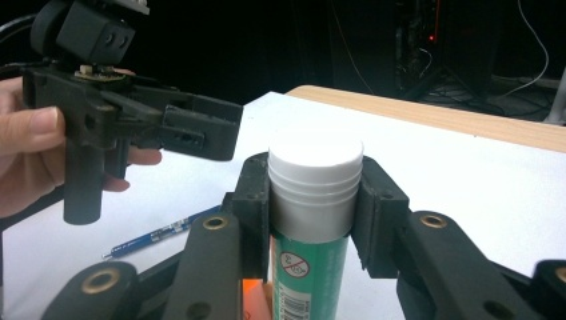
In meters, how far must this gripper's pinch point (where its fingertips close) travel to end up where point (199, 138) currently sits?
0.080

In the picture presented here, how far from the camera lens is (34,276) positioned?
0.314 meters

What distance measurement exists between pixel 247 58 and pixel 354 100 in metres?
0.957

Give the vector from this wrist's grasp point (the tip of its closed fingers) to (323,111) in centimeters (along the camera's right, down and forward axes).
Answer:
(6.2, -8.9, 38.6)

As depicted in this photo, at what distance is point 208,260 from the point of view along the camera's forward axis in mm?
56

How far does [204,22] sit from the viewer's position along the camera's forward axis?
116.9 cm

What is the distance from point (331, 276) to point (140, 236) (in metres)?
0.302

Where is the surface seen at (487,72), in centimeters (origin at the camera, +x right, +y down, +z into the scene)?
(94.4, -39.8, 132.1)

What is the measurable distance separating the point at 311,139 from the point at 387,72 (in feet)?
5.098

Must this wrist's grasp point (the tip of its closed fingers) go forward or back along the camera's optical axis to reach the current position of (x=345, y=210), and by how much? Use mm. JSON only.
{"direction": "back", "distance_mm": 30}

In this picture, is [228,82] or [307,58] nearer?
[228,82]

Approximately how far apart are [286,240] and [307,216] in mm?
12

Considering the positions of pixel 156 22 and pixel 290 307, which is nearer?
pixel 290 307

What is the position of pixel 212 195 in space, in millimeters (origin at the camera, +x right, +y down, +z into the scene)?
(-88, 46, 367)

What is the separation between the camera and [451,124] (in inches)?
16.49

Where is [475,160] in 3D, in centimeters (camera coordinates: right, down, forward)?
(21.3, 0.2, 31.8)

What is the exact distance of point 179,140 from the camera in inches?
6.48

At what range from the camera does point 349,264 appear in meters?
0.246

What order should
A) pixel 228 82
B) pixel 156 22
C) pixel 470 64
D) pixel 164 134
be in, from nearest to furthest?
pixel 164 134, pixel 156 22, pixel 228 82, pixel 470 64

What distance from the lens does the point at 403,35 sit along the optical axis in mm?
1553

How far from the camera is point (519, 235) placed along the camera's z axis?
23.5 centimetres

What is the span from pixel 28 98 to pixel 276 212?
0.174 meters

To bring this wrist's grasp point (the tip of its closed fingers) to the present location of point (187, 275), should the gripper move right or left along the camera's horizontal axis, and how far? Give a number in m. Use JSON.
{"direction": "left", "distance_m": 0.026}

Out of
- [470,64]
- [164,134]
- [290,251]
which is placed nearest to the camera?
[290,251]

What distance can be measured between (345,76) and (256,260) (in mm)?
1574

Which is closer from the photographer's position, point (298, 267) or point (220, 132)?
point (298, 267)

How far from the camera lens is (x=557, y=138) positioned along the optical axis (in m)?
0.349
